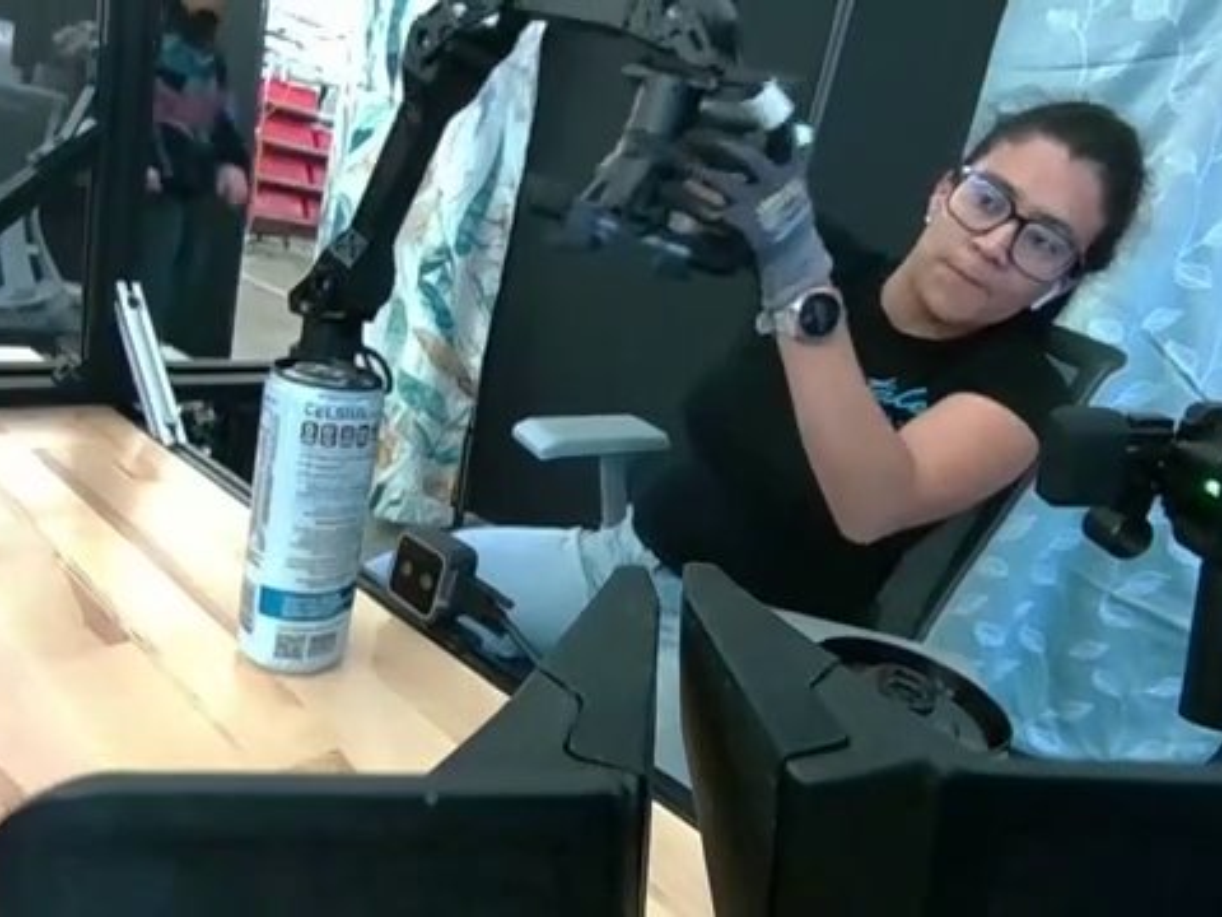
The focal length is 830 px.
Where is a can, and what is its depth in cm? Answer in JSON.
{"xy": [322, 396], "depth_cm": 39.3}
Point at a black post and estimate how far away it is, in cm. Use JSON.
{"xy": [103, 255], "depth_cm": 67.1}
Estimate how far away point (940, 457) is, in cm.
64.4
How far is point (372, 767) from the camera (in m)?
0.381
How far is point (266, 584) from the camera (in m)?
0.415
